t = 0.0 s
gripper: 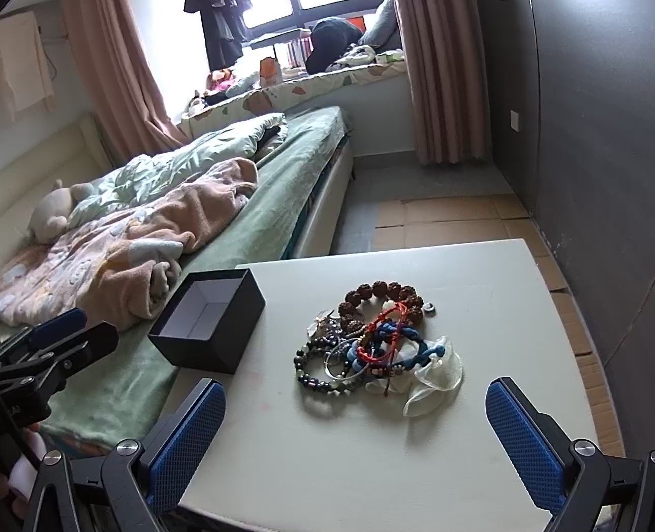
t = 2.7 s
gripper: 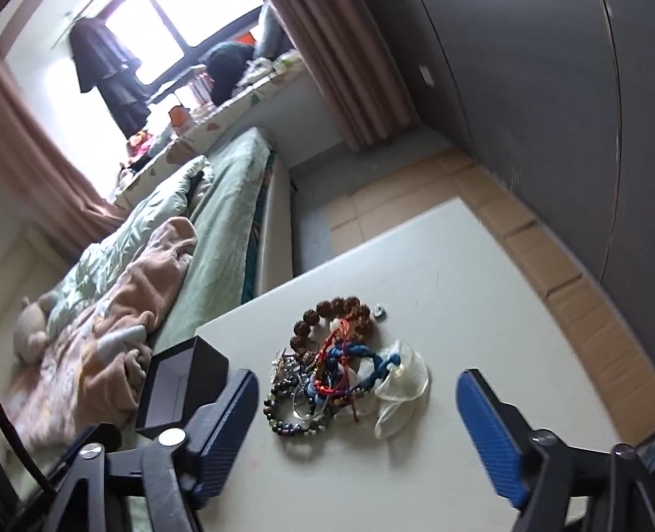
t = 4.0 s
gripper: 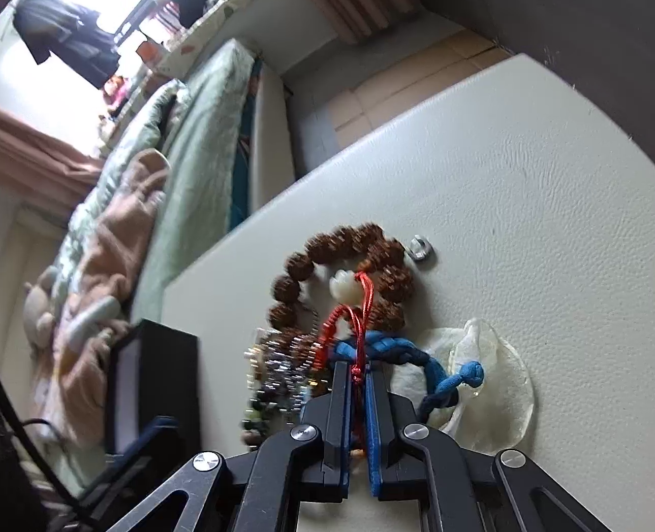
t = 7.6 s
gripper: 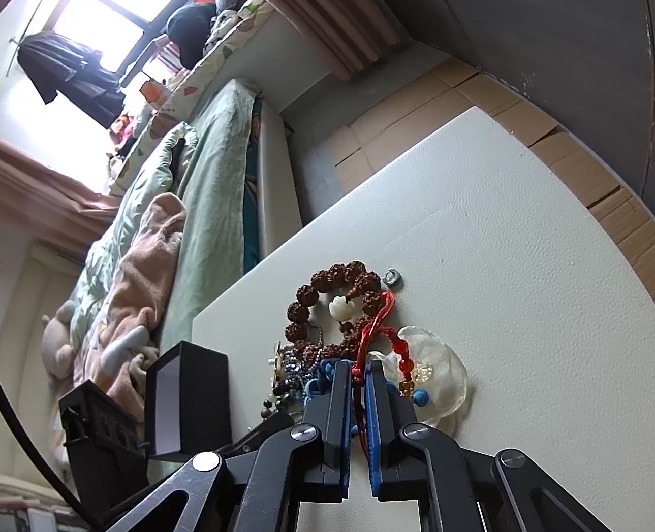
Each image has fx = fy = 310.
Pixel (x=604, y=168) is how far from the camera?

That's 488 millimeters.

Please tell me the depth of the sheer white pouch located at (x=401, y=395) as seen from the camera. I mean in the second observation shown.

Maybe 228 millimeters.

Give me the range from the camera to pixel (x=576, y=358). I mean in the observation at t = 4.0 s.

93 millimeters.

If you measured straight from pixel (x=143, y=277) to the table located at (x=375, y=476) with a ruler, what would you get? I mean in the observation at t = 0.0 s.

Around 434 millimeters, point to point.

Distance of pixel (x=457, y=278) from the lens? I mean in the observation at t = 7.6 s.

192 millimeters or so.

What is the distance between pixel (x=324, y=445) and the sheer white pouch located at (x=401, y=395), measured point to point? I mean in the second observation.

roughly 83 millimeters

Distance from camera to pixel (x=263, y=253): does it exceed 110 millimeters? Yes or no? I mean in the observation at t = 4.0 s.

Yes.

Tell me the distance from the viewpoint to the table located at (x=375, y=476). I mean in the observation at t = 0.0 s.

201 millimeters from the camera.

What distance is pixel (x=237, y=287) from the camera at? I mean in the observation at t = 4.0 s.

251 millimeters, roughly.

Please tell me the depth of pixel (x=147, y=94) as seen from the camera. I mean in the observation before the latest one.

1324 millimeters from the camera.

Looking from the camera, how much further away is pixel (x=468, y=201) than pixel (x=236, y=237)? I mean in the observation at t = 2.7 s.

The gap is 230 millimeters.

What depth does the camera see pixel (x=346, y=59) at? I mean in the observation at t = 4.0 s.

Roughly 1274 millimeters from the viewpoint.

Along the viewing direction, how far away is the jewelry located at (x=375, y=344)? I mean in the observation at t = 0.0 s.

About 289 millimeters.

